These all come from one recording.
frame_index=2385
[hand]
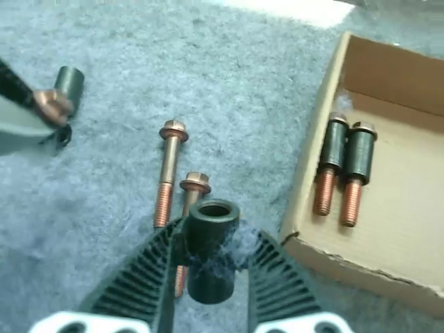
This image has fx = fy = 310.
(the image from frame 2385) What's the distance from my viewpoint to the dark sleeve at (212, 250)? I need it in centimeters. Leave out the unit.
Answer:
10.7
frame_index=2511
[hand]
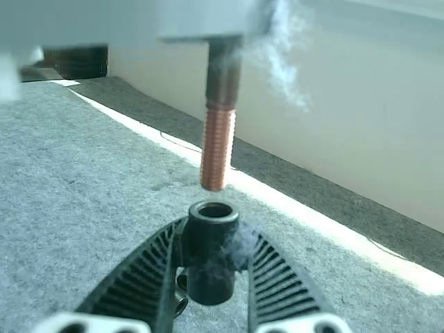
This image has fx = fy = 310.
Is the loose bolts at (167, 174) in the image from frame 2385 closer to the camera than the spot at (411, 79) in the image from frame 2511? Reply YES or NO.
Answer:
YES
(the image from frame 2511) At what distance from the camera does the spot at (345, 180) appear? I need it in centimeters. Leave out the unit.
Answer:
47.6
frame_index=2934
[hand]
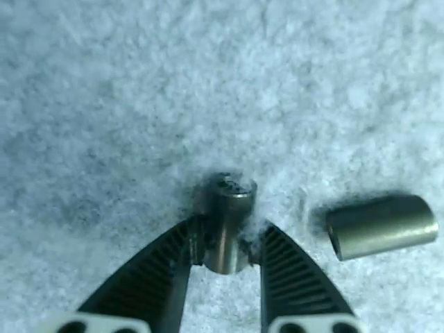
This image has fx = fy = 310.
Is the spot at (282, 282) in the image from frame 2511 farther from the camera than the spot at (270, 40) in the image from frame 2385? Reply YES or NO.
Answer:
NO
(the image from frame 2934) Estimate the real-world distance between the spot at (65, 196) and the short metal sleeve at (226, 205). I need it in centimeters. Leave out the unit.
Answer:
6.4
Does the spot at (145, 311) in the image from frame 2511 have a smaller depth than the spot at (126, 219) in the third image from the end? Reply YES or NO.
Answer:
YES
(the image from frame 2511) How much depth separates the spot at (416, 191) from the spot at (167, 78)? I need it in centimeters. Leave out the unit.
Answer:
21.5
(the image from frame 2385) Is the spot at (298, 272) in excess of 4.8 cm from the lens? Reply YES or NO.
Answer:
YES
